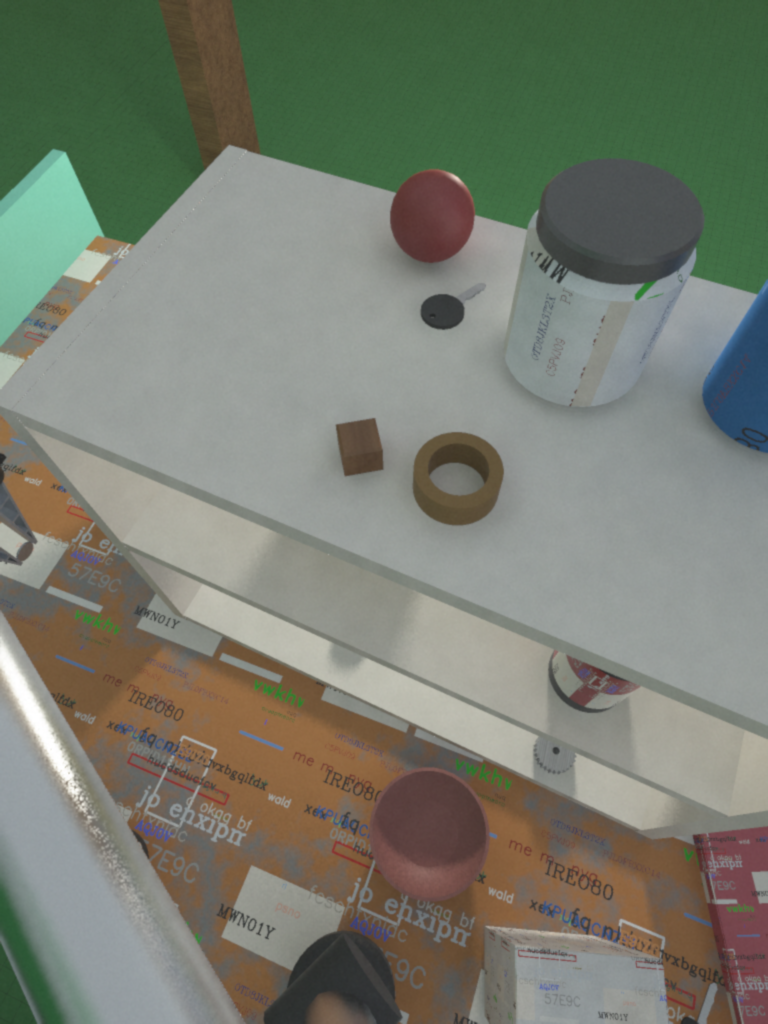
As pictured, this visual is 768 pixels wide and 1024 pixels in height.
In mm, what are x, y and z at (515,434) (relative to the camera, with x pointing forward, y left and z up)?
(372, -75, 44)

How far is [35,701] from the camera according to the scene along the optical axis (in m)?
0.272

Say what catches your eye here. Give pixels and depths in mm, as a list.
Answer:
- cube (360, 446): 344 mm
- ball (432, 216): 397 mm

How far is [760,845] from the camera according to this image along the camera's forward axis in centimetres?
58.3

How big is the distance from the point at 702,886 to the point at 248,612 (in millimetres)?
501

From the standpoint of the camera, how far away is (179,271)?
1.447ft

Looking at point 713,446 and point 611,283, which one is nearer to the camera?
point 611,283

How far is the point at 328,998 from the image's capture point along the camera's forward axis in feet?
1.440

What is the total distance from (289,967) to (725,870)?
15.35 inches

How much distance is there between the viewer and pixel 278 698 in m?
0.671

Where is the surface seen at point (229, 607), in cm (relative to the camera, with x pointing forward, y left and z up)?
(70.2, 16.6, -10.3)

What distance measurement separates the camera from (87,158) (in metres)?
2.333

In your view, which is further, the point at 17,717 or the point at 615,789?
the point at 615,789

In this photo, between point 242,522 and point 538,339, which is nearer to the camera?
point 538,339

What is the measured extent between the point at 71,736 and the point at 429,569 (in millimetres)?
178

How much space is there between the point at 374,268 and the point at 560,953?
18.42 inches

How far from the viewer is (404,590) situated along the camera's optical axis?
20.39 inches

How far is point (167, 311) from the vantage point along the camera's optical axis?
0.423 m
